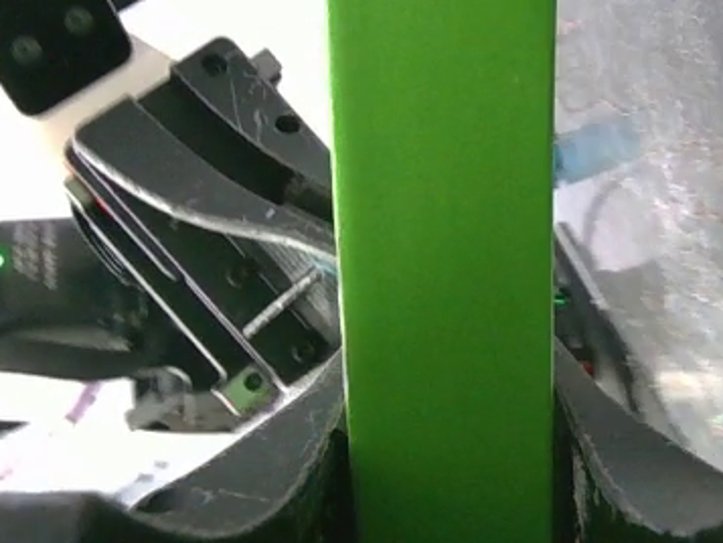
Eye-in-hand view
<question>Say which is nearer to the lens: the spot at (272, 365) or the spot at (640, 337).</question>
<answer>Measured from the camera, the closer of the spot at (272, 365) and the spot at (640, 337) is the spot at (272, 365).</answer>
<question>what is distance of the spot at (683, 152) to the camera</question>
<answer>Relative to the camera, the spot at (683, 152) sits at a depth of 22.3cm.</answer>
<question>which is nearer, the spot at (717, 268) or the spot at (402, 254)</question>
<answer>From the camera's viewpoint, the closer of the spot at (717, 268) and the spot at (402, 254) is the spot at (402, 254).</answer>
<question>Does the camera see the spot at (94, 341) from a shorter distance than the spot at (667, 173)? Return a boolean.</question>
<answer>false</answer>
